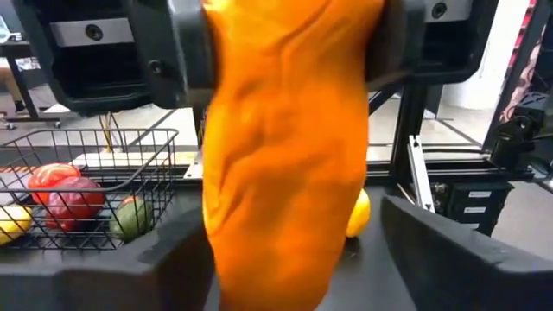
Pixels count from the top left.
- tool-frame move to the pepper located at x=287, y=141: Left: 0.008 metres; up: 0.037 metres; back: 0.036 metres
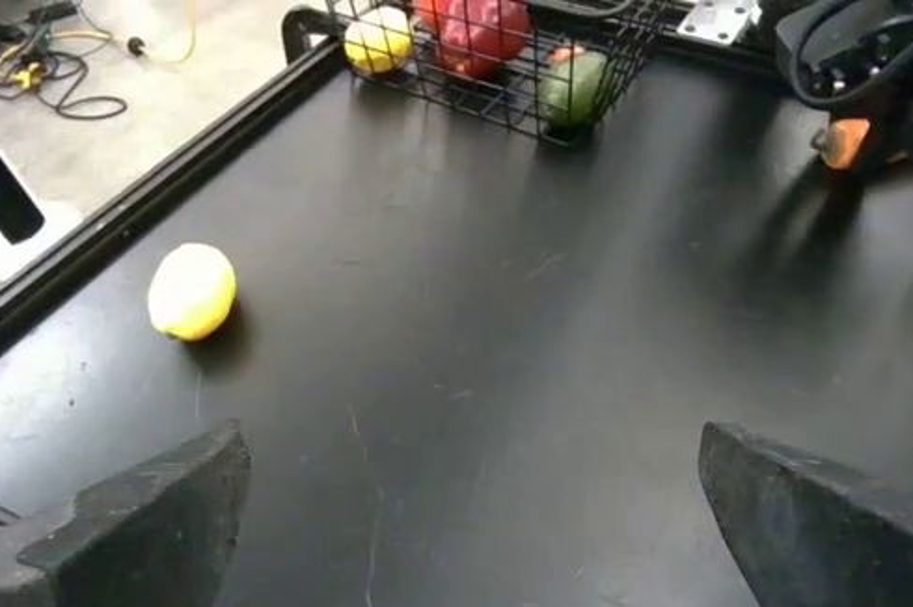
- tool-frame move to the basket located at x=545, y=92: Right: 0.085 metres; up: 0.078 metres; forward: 0.425 metres
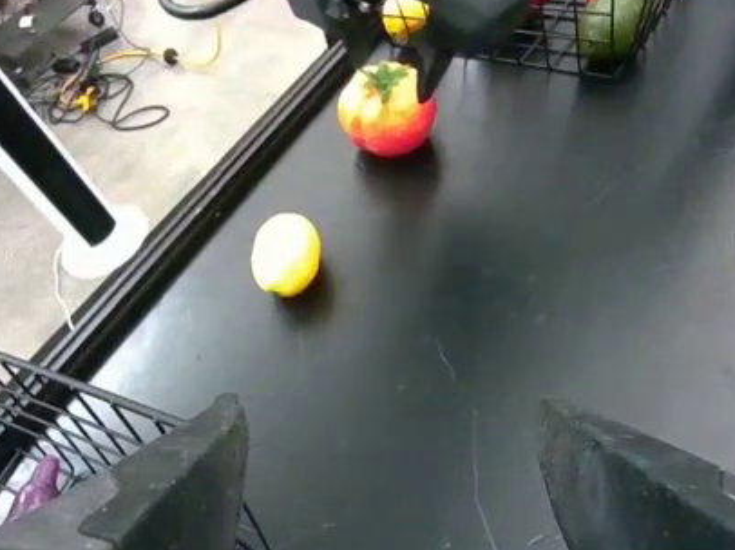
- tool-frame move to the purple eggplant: Left: 0.210 metres; down: 0.180 metres; forward: 0.228 metres
